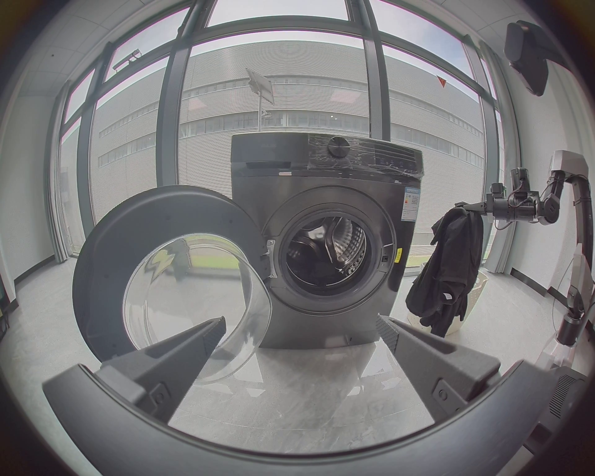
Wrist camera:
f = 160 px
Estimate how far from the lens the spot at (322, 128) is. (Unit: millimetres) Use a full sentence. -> Measured from the camera, the spot at (322, 128) is 927 mm away.
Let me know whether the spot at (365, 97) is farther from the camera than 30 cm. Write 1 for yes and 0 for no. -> 1
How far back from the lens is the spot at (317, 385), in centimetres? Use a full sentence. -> From the viewpoint of this photo, the spot at (317, 385) is 47.8 cm away.
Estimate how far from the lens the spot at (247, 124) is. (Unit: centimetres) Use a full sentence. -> From the viewpoint of this photo, the spot at (247, 124) is 91.6 cm away.
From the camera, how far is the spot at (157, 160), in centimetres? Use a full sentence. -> The spot at (157, 160) is at a depth of 82.0 cm.
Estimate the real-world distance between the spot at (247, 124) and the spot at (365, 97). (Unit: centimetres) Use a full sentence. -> The spot at (247, 124) and the spot at (365, 97) are 84.9 cm apart.
